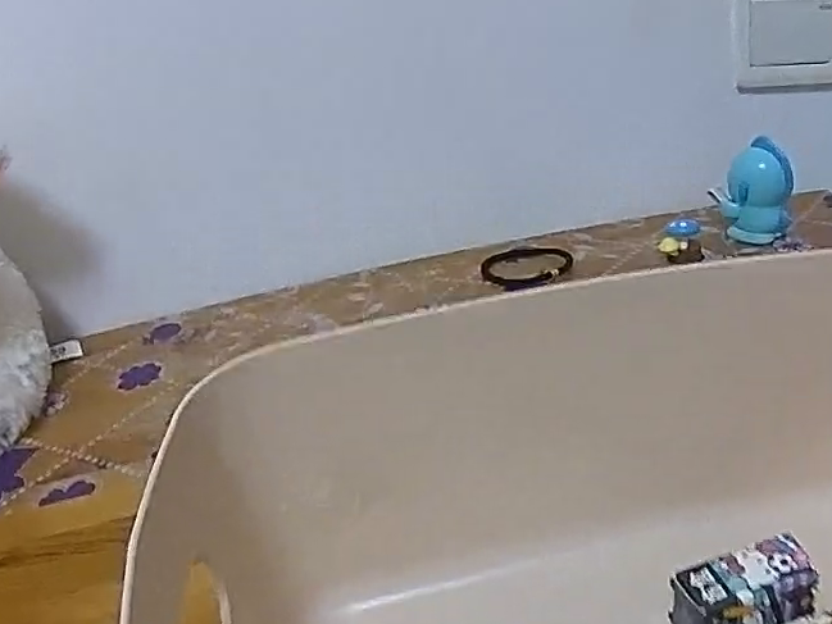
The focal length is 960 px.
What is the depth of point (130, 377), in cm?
56.6
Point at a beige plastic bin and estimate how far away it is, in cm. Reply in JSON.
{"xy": [453, 510], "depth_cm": 36.9}
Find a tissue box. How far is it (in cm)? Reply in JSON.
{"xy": [765, 586], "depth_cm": 33.3}
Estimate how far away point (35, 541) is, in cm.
43.8
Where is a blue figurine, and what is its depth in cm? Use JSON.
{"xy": [759, 181], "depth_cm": 60.6}
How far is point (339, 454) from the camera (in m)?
0.345
